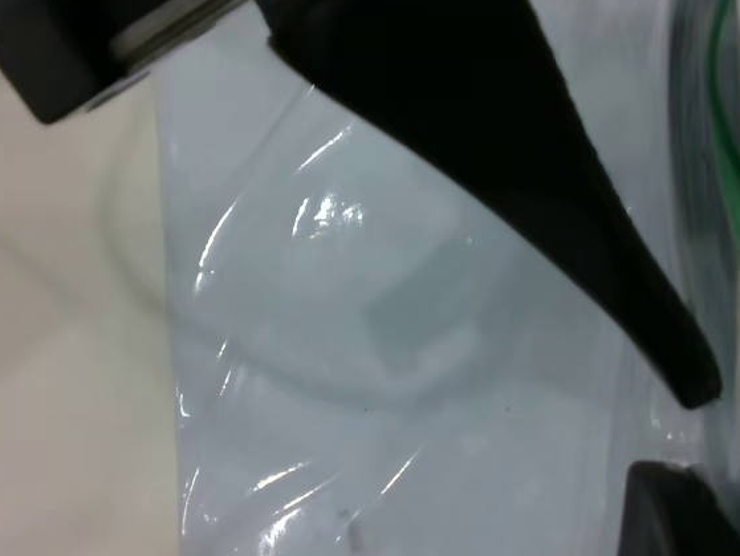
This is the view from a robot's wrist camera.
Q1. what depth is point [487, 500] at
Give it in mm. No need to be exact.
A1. 244

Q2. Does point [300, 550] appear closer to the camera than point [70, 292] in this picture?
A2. yes

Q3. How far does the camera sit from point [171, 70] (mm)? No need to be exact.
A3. 321

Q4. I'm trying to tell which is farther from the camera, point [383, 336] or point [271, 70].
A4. point [271, 70]

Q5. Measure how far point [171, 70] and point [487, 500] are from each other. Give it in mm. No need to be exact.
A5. 202

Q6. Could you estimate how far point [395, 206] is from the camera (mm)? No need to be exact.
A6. 281

